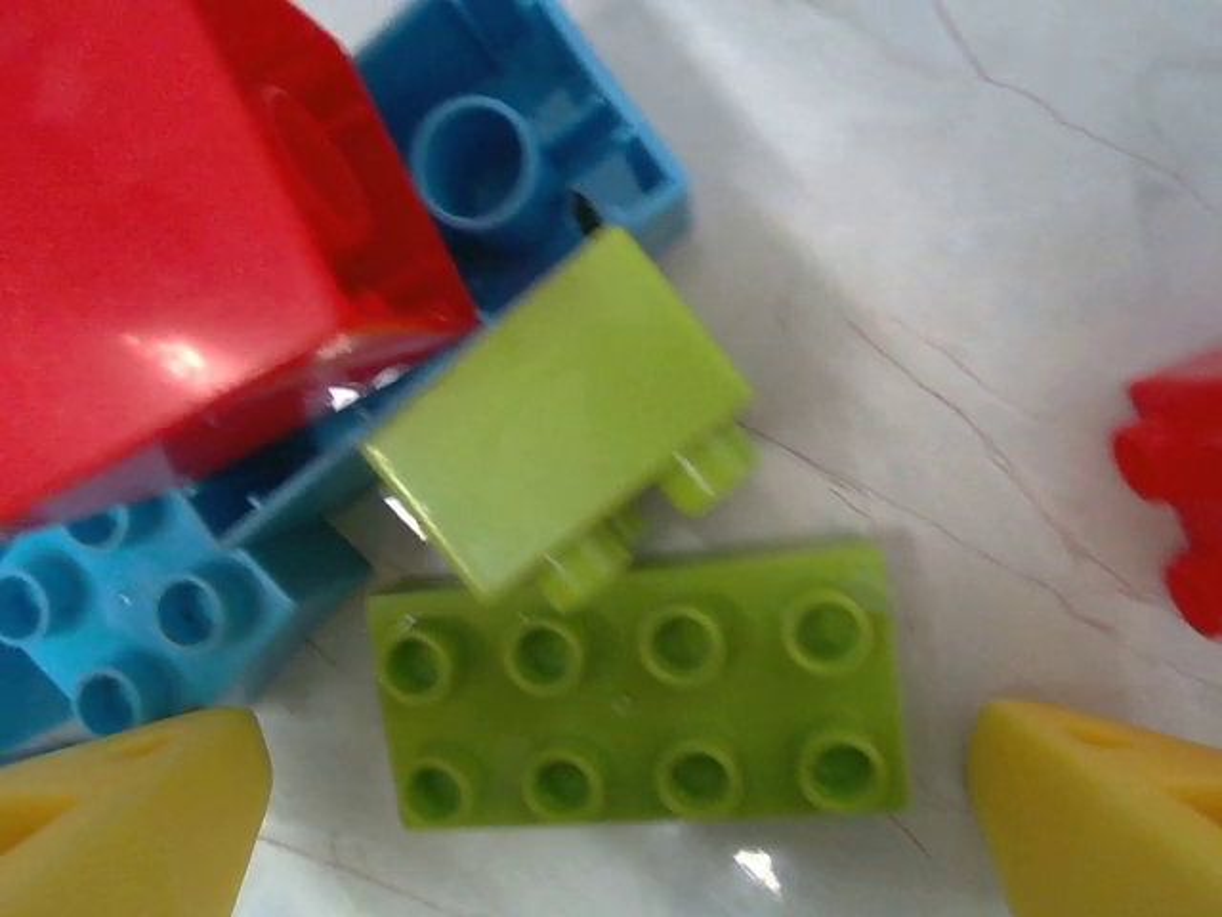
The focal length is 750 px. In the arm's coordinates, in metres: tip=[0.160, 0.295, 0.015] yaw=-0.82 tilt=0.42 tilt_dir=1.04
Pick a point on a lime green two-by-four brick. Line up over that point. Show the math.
Lime green two-by-four brick: pixel (640, 707)
Going straight down, the gripper lands at: (614, 744)
Error right in the image ≈ 0.003 m
Error up in the image ≈ 0.006 m
Image right, in the arm's axes = (cos(yaw), sin(yaw)) = (cos(-0.82), sin(-0.82)) = (0.682, -0.731)
Image up, in the arm's axes = (-sin(yaw), cos(yaw)) = (0.731, 0.682)
Move = error right * image right + error up * image up = 0.003 * (0.682, -0.731) + 0.006 * (0.731, 0.682) = (0.006, 0.002) m
Target = tip + move = (0.160, 0.295) + (0.006, 0.002) = (0.166, 0.297) m
Length of the move = sqrt(0.006^2 + 0.002^2) = 0.006 m
Lined up already (within 0.02 m)? 0.006 < 0.02, so yes
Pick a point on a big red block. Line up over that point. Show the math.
Big red block: pixel (172, 249)
Going straight down, the gripper lands at: (614, 744)
Error right in the image ≈ -0.022 m
Error up in the image ≈ 0.052 m
Image right, in the arm's axes = (cos(yaw), sin(yaw)) = (cos(-0.82), sin(-0.82)) = (0.682, -0.731)
Image up, in the arm's axes = (-sin(yaw), cos(yaw)) = (0.731, 0.682)
Move = error right * image right + error up * image up = -0.022 * (0.682, -0.731) + 0.052 * (0.731, 0.682) = (0.023, 0.052) m
Target = tip + move = (0.160, 0.295) + (0.023, 0.052) = (0.183, 0.347) m
Length of the move = sqrt(0.023^2 + 0.052^2) = 0.057 m
Lined up already (within 0.02 m)? 0.057 >= 0.02, so no
